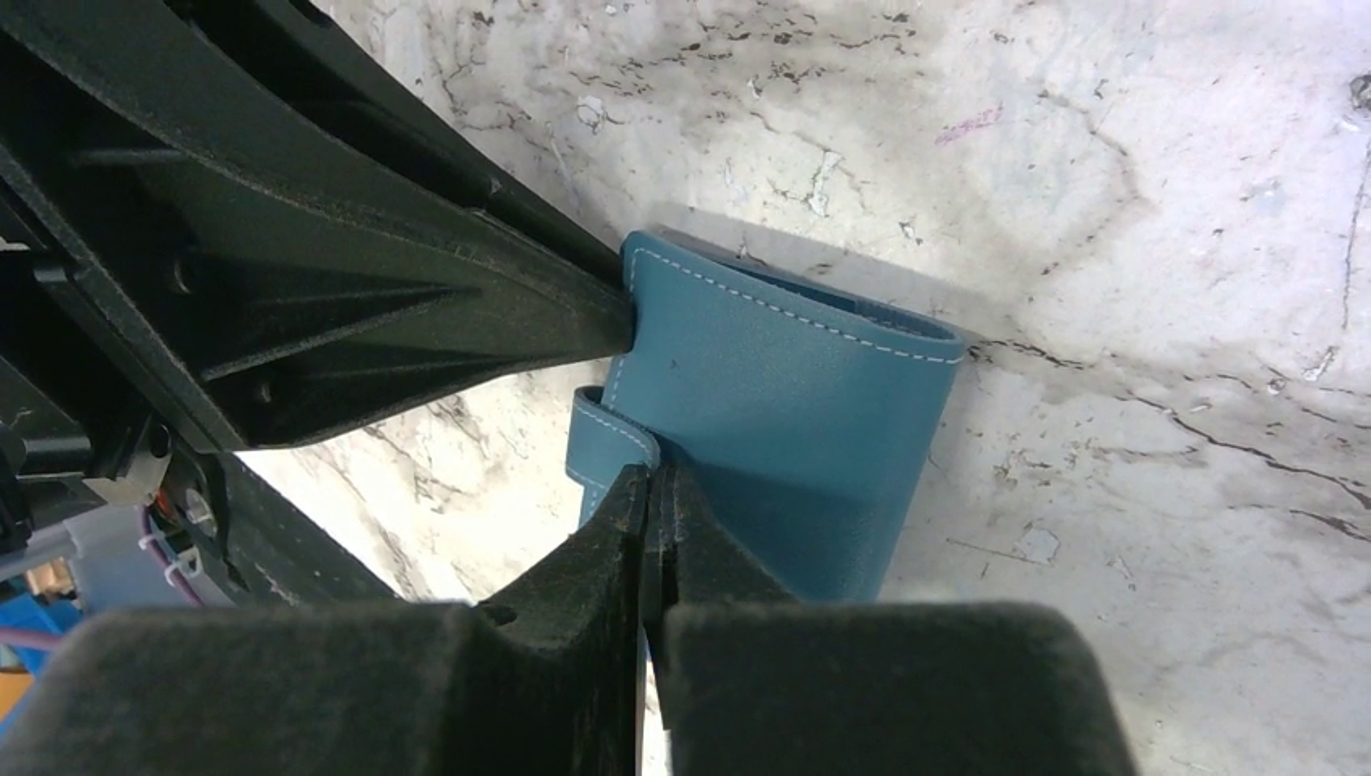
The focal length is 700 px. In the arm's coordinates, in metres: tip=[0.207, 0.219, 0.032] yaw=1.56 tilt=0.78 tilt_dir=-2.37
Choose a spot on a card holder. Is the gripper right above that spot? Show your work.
Card holder: pixel (776, 421)
Where the gripper would land: (718, 440)
Error right in the image ≈ 0.024 m
Error up in the image ≈ 0.017 m
Image right, in the arm's axes = (cos(yaw), sin(yaw)) = (cos(1.56), sin(1.56)) = (0.011, 1.000)
Image up, in the arm's axes = (-sin(yaw), cos(yaw)) = (-1.000, 0.011)
Move = error right * image right + error up * image up = 0.024 * (0.011, 1.000) + 0.017 * (-1.000, 0.011) = (-0.017, 0.024) m
Target = tip + move = (0.207, 0.219) + (-0.017, 0.024) = (0.190, 0.243) m
Length of the move = sqrt((-0.017)^2 + 0.024^2) = 0.029 m
Lined up (within 0.02 m)? 0.029 >= 0.02, so no
